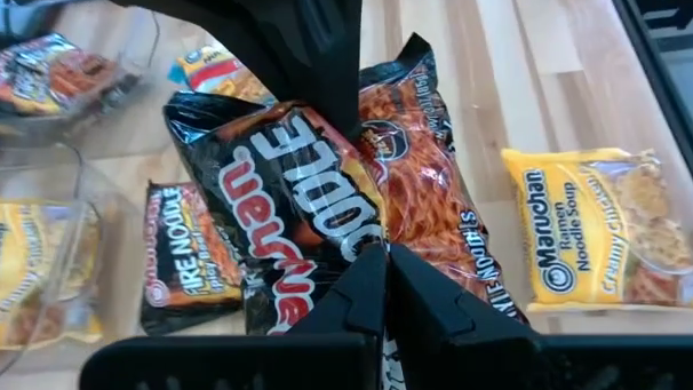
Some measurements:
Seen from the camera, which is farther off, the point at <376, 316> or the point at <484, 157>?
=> point at <484, 157>
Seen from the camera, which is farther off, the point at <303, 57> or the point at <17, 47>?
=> point at <17, 47>
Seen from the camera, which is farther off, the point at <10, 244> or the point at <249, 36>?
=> point at <10, 244>
